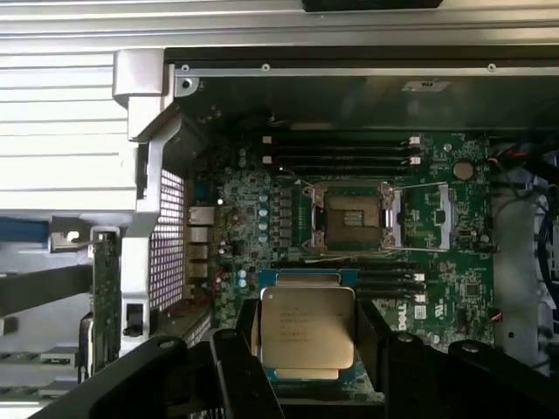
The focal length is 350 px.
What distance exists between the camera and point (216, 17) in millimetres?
396

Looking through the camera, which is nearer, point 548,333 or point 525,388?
point 525,388

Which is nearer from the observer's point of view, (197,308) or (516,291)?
(197,308)

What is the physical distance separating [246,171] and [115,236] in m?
0.147

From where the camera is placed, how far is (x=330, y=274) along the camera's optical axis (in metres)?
0.144

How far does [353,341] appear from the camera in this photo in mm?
133

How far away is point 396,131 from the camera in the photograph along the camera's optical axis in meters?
0.356

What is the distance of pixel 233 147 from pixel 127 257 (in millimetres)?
189

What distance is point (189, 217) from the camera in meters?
0.331

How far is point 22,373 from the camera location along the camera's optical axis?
1.169 feet

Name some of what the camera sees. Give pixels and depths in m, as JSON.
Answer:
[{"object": "chip", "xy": [308, 340], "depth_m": 0.133}, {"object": "circuit board", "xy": [454, 261], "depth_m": 0.349}, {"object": "table slats", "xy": [62, 121], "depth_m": 0.390}]

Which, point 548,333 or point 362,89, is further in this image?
point 548,333

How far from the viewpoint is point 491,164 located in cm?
35.6

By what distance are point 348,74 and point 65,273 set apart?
32.2cm

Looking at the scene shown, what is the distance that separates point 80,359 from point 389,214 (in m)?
0.315

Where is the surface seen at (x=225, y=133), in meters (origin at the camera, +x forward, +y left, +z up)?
(0.364, 0.056, 0.085)

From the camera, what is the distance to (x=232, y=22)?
15.53 inches

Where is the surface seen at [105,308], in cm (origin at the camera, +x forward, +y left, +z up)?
(31.2, 15.9, -8.7)
